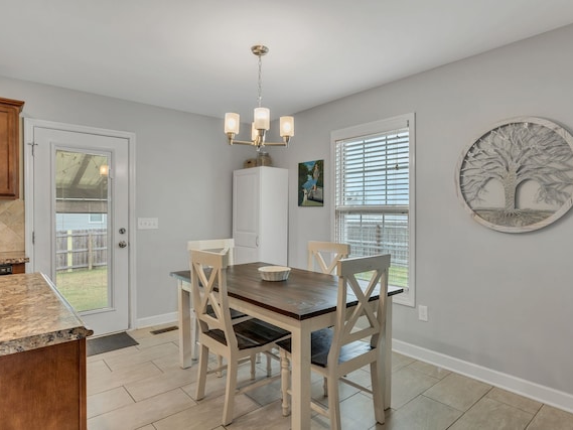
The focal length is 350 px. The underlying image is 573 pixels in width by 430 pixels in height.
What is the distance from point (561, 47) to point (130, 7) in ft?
8.74

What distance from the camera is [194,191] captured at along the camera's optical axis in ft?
13.9

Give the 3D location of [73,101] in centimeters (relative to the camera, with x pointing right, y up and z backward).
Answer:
(-204, 109, -344)

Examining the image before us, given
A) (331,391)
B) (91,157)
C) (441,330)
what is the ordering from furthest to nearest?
(91,157)
(441,330)
(331,391)

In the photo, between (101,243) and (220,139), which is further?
(220,139)

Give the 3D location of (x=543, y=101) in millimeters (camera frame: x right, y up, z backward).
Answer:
(1691, 749, -2288)

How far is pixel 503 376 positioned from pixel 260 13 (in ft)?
9.51

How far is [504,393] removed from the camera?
2393mm

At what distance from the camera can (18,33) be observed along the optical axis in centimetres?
239

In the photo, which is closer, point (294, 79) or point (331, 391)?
point (331, 391)

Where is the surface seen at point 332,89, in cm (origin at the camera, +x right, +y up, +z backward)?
(44, 120, -336)

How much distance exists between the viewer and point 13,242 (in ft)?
10.6

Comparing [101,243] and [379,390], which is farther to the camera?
[101,243]

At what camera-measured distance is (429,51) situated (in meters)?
2.56

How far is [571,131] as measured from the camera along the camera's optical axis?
2176 millimetres

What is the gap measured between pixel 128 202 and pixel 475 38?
3433 mm

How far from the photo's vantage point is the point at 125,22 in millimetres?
2233

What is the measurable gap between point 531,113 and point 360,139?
147cm

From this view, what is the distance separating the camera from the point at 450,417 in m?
2.13

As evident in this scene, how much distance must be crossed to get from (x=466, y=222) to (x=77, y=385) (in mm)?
2598

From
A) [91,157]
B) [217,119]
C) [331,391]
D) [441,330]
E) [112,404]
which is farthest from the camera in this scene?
[217,119]

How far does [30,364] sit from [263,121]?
68.1 inches

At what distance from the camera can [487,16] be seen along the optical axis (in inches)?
82.7
